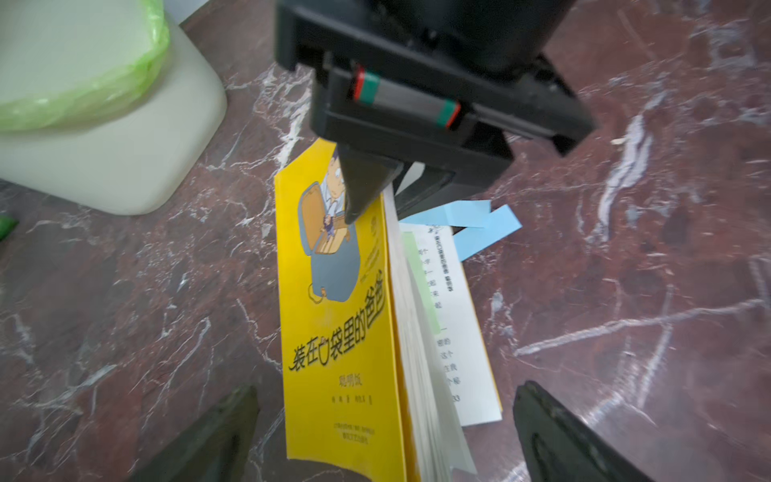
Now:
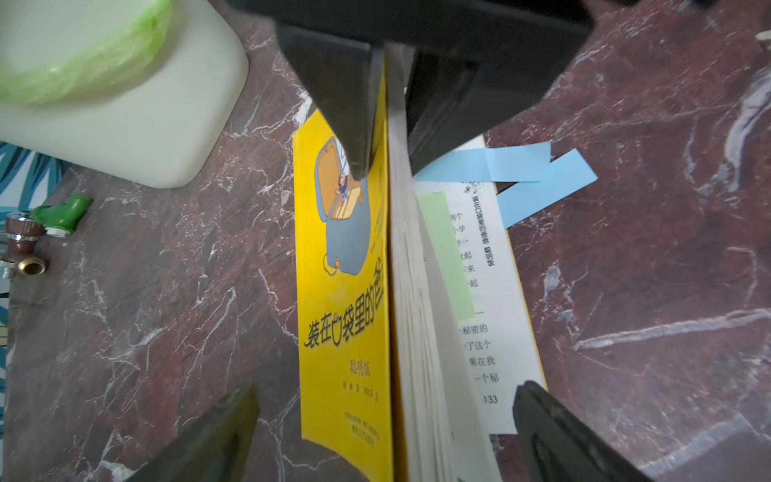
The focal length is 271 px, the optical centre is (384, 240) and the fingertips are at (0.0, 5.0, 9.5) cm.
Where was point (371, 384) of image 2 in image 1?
[363, 391]
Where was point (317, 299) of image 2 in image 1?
[302, 324]
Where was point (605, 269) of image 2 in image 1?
[532, 294]
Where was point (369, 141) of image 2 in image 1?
[369, 201]
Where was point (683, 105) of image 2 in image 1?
[574, 181]
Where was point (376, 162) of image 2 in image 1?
[367, 212]
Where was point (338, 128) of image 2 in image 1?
[353, 194]
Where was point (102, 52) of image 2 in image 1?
[95, 89]
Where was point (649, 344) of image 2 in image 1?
[562, 348]
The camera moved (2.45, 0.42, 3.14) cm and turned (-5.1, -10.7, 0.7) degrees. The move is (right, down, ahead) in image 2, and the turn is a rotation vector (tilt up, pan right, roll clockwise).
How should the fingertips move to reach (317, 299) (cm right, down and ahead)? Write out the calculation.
In image 1: (302, 324)
Lens distortion: small
Without the rotation = (302, 324) rotated by (5.1, 10.7, -0.7) degrees = (357, 296)
Disparity in x = 357 - 317 = 40 px
Pixels from centre = 357 - 384 = -27 px
Depth = (focal length × move right - pixels from centre × move ahead) / disparity = (271 × 2.45 - (-27) × 3.14) / 40 = (663.95 - (-84.78)) / 40 = 748.73 / 40 = 18.7 cm
Right of the camera ≈ -4.7 cm
Down from the camera ≈ 3.8 cm
From the fingertips = (right, down, depth) - fingertips = (-4.7, 3.8, 18.7) - (0.0, 5.0, 9.5) = (-4.7, -1.2, 9.2) cm
Between the fingers? no
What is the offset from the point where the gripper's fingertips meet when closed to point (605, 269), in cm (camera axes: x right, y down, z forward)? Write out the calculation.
In image 1: (532, 294)
Lens distortion: small
Without the rotation = (532, 294) rotated by (5.1, 10.7, -0.7) degrees = (604, 272)
Disparity in y = 272 - 269 = 3 px, too small to triangulate
Depth by eye ≈ 13.9 cm
Right of the camera = (x - centre x) × depth / focal length = (605 - 384) × 13.9 / 271 = 11.3 cm
Down from the camera = (y - centre y) × depth / focal length = (269 - 240) × 13.9 / 271 = 1.5 cm
From the fingertips = (right, down, depth) - fingertips = (11.3, 1.5, 13.9) - (0.0, 5.0, 9.5) = (11.3, -3.5, 4.4) cm
Between the fingers? no
